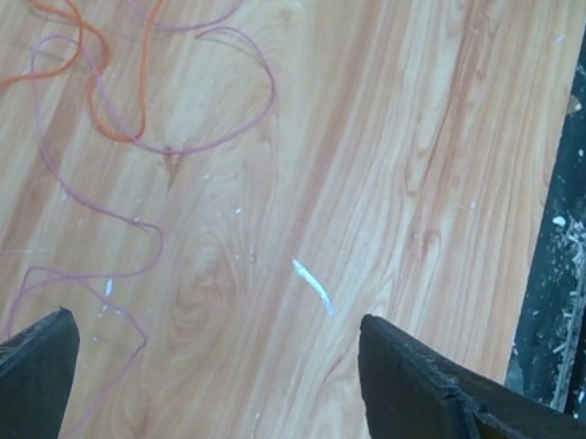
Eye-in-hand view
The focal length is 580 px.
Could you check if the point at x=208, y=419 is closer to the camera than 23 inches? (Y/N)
Y.
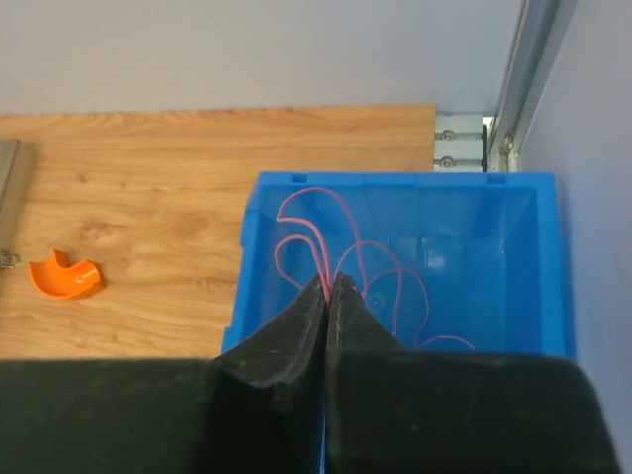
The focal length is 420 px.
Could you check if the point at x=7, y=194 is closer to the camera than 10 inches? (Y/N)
N.
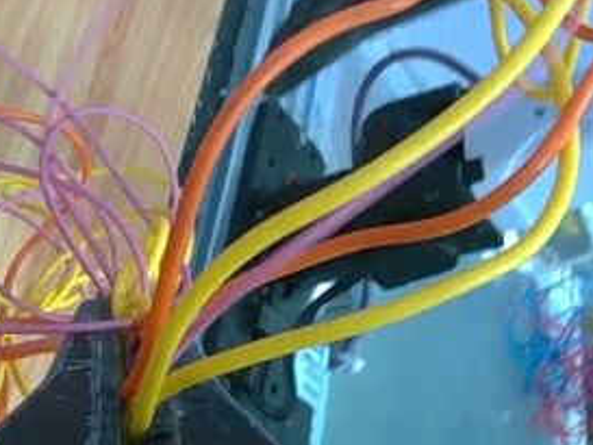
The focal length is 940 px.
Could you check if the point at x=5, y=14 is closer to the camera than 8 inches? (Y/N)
N.
